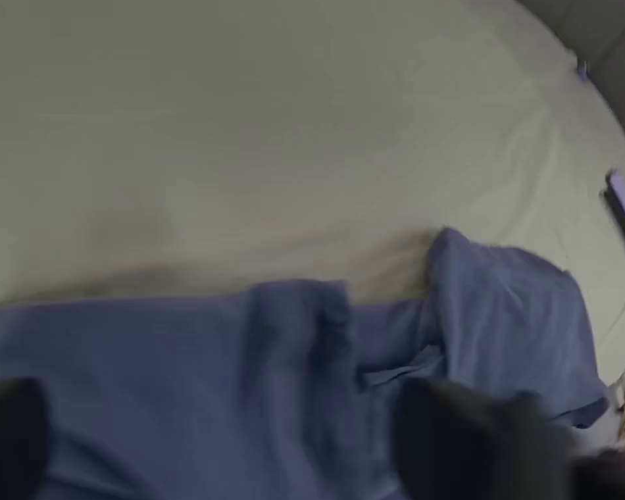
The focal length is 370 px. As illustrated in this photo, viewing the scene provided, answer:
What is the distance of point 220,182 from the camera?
0.261 metres

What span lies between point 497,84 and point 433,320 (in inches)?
17.48

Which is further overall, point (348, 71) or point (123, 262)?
point (348, 71)

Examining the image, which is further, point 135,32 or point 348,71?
point 348,71

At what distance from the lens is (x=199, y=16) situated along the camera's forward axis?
0.344 metres

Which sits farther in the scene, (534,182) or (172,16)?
(534,182)

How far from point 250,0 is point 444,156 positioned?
0.979 feet

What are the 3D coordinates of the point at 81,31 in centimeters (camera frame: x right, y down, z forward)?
(-22.1, -22.0, 27.8)

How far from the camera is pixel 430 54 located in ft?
1.558

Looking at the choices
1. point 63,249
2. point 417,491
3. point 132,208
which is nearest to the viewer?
point 417,491

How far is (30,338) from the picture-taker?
156 millimetres

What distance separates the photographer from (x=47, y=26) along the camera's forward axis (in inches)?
10.48

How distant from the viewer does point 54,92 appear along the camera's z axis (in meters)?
0.238

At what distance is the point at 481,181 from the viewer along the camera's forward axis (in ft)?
1.264

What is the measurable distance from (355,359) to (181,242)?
0.133 metres

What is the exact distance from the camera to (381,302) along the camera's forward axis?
0.266m

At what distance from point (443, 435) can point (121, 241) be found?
207 millimetres

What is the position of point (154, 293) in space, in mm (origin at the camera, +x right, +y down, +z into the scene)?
(-93, 27, 210)

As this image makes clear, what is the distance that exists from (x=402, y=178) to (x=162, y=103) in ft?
0.727

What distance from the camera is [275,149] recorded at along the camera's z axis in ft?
0.966

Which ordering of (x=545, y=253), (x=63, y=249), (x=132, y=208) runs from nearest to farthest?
(x=63, y=249), (x=132, y=208), (x=545, y=253)

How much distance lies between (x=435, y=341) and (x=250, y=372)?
133mm

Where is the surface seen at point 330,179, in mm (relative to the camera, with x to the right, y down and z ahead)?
(16, -57, 302)
